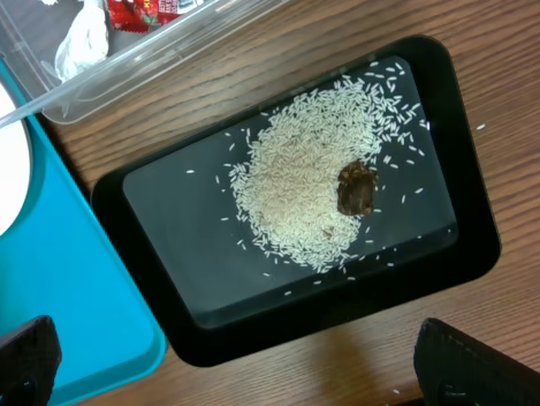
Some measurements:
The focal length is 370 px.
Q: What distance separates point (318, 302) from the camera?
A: 34.2 cm
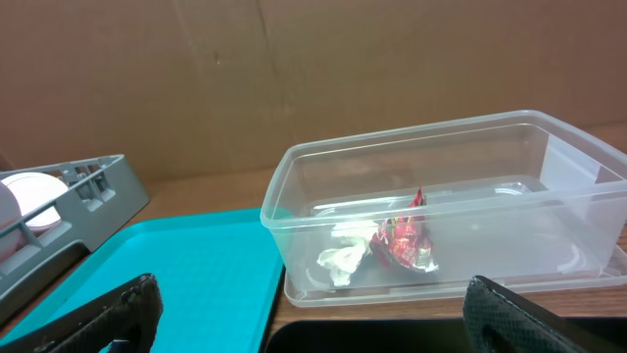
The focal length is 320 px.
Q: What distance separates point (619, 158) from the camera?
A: 26.6 cm
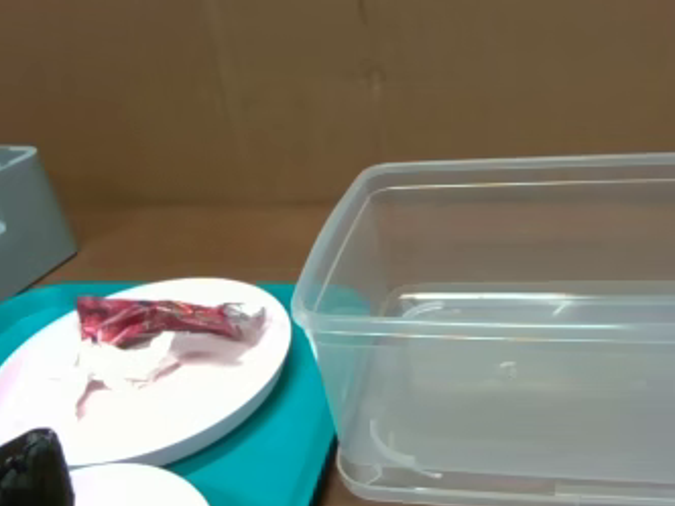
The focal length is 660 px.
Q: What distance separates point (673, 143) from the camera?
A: 55.0 cm
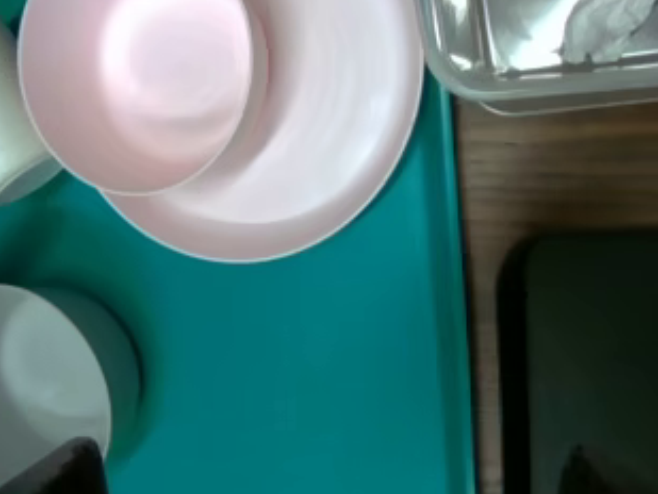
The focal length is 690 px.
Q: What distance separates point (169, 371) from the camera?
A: 38.4 cm
